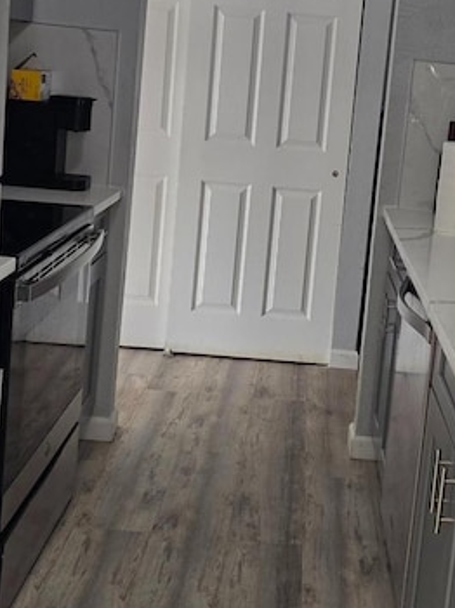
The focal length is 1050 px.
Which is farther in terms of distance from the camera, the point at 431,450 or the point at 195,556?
the point at 195,556

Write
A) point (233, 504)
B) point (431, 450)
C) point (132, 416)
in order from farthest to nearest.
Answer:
point (132, 416), point (233, 504), point (431, 450)

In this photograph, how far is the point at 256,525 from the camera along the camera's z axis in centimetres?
322

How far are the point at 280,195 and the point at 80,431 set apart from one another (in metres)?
1.47

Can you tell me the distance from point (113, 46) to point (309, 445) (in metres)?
1.58

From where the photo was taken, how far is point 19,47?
3554 millimetres

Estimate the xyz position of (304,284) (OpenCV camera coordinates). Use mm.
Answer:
(349, -92, 4757)

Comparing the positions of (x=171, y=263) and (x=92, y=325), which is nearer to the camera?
(x=92, y=325)

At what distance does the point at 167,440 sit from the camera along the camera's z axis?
386 cm

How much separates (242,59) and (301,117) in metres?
0.36

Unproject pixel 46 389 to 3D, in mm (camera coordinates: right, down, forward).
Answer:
(-455, 210, 2798)

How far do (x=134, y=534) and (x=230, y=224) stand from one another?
6.14 ft

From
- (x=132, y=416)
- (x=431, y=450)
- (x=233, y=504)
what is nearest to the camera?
(x=431, y=450)

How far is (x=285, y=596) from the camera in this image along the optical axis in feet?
9.31

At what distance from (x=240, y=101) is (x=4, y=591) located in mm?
2536

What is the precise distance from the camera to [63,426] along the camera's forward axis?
3.10 metres

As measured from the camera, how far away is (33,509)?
283cm

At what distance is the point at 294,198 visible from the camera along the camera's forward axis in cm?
465

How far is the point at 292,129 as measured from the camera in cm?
457

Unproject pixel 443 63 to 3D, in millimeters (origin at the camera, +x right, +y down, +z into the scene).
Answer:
(741, -824, 3501)

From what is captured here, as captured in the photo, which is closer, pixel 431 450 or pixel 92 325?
pixel 431 450

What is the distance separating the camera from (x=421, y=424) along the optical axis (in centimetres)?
243

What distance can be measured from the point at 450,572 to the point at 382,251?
1.88 meters
